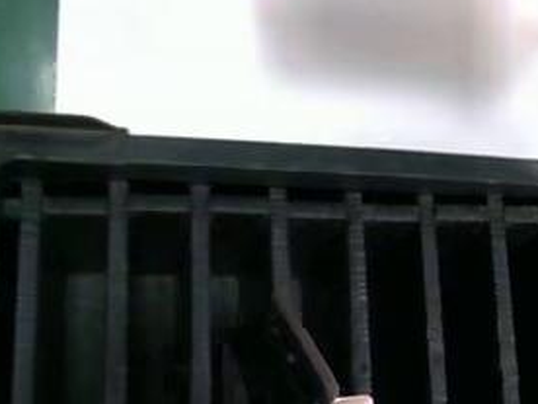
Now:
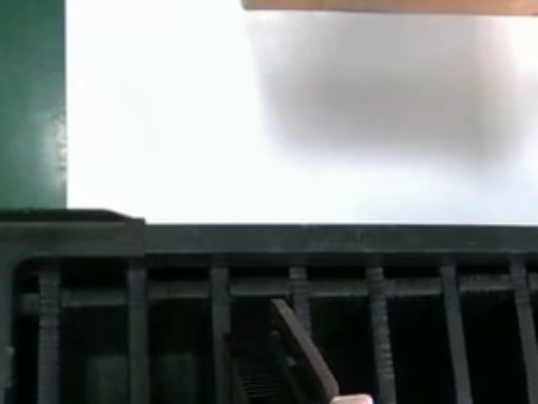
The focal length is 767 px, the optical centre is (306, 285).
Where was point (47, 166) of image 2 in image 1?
[40, 97]
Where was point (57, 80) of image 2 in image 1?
[52, 10]
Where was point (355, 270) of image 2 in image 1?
[334, 193]
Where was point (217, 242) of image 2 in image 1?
[200, 151]
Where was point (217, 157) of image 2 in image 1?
[207, 79]
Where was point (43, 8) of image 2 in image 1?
out of view
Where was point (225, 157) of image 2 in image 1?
[215, 80]
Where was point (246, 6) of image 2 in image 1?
out of view
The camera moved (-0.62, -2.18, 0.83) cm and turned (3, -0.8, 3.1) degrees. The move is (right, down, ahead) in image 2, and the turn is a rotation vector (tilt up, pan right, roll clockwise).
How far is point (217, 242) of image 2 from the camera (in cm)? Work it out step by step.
Match in image 1: (200, 151)
Lens distortion: small
Corrected for the turn = (200, 151) rotated by (-3, 0.8, -3.1) degrees = (206, 198)
Shift in y = 198 − 242 = -44 px
Pixels from centre = 198 − 285 = -87 px
Depth = (focal length × move down − pixels from centre × move ahead) / shift = (767 × (-2.18) − (-87) × 0.83) / (-44) = (-1672.06 − (-72.21)) / (-44) = -1599.85 / (-44) = 36.4 cm
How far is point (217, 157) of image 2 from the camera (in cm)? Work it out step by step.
Match in image 1: (207, 79)
Lens distortion: small
Corrected for the turn = (207, 79) rotated by (-3, 0.8, -3.1) degrees = (209, 127)
Shift in y = 127 − 157 = -30 px
Pixels from centre = 127 − 285 = -158 px
Depth = (focal length × move down − pixels from centre × move ahead) / shift = (767 × (-2.18) − (-158) × 0.83) / (-30) = (-1672.06 − (-131.14)) / (-30) = -1540.92 / (-30) = 51.4 cm
